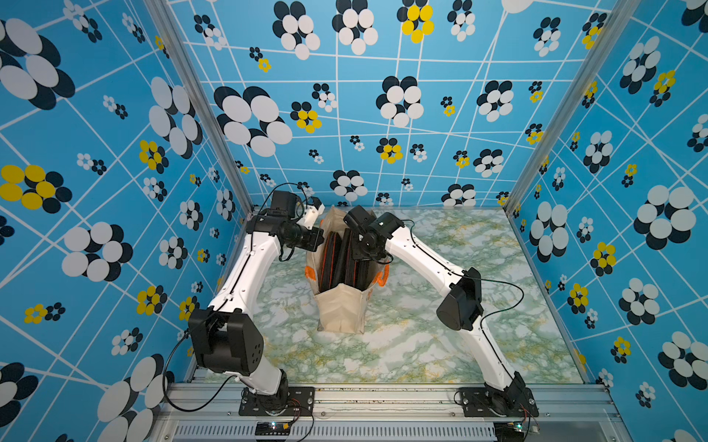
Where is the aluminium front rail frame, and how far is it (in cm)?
(209, 412), 73.7 cm
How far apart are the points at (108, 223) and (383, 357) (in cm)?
77.2
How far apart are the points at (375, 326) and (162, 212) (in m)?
0.71
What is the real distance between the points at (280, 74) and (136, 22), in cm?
34.5
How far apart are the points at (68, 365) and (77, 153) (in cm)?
40.7
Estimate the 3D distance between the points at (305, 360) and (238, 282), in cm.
46.3
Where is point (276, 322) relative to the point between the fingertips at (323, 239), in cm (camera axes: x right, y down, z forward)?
-16.4, 27.6, 6.5
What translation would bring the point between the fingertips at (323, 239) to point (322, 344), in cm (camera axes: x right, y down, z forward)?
-0.6, 32.9, 1.8
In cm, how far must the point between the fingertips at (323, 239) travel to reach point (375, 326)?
33.6
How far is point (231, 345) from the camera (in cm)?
43.5
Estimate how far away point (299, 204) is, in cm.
68.4
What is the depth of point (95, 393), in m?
0.58
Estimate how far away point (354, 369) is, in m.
0.81
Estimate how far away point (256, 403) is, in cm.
69.0
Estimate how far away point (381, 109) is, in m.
0.93
